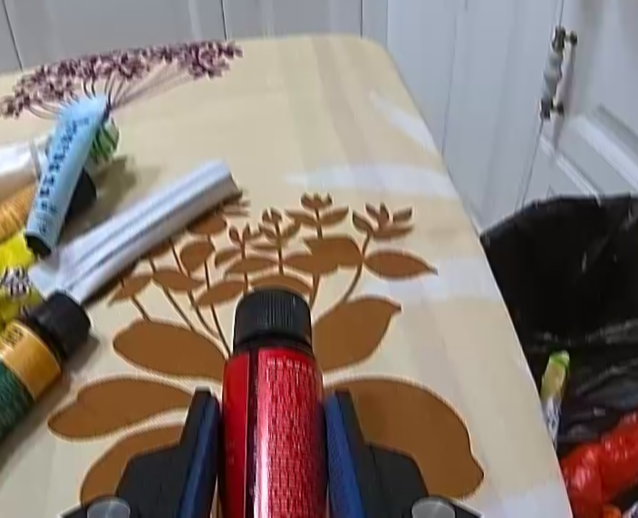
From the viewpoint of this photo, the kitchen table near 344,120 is 283 millimeters away.
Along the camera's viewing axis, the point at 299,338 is 129 millimeters out.
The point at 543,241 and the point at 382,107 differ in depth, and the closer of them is the point at 382,107.
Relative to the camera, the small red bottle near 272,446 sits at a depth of 105 millimeters.
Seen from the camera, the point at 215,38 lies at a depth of 1079 millimeters.
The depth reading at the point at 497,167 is 815 millimeters.
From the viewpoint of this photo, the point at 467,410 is 159 millimeters away.
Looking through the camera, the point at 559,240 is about 359 millimeters away.
